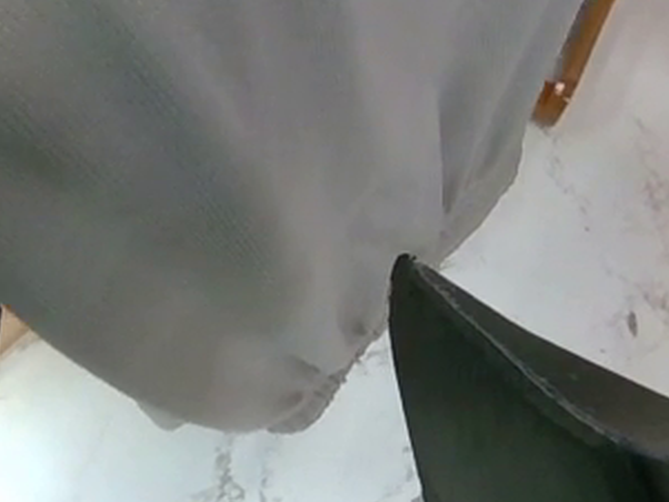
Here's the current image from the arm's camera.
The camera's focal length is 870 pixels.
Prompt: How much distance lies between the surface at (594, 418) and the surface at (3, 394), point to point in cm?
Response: Just about 40.6 centimetres.

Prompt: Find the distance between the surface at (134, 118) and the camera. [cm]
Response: Roughly 9.9 centimetres.

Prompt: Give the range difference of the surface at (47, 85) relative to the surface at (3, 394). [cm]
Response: Looks like -35.4 centimetres.

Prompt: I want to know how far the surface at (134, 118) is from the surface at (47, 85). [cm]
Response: Best guess: 1.5 centimetres.

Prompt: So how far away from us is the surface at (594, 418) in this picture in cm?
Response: Roughly 8.8 centimetres.

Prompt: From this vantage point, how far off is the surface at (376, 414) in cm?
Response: 46.2 centimetres.

